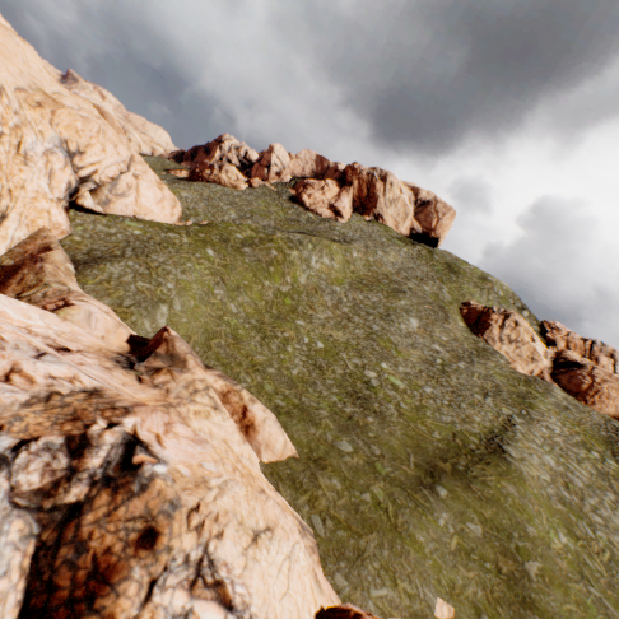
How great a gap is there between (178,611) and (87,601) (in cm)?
210

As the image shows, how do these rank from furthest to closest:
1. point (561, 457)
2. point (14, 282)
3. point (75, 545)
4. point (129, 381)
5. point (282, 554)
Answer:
point (561, 457) → point (14, 282) → point (129, 381) → point (282, 554) → point (75, 545)

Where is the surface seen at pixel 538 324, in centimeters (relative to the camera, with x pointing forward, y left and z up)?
(8142, -4317, -310)

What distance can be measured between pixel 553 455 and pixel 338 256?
3562 centimetres

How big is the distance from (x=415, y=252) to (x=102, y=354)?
6981 centimetres

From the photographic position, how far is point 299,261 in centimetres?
5124

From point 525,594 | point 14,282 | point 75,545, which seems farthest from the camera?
point 14,282

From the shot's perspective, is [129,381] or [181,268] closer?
[129,381]

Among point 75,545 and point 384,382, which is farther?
point 384,382

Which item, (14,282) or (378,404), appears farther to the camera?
(378,404)

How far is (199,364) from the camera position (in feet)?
80.6

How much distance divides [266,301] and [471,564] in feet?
92.8

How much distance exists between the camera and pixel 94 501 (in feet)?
33.2

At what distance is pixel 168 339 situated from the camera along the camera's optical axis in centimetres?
2426

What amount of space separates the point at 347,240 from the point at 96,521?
67537 mm

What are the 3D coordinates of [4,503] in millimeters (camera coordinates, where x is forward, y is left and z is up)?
(9059, 7401, -4714)

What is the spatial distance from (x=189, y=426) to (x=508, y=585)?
60.1ft

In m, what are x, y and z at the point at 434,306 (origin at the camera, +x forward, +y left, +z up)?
(63.61, -18.73, 0.27)

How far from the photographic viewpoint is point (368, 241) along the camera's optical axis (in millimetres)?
76517

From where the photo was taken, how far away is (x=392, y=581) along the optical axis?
1817 cm

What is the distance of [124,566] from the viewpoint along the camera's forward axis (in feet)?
29.9

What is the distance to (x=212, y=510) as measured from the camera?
1085 centimetres

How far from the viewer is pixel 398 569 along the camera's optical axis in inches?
744
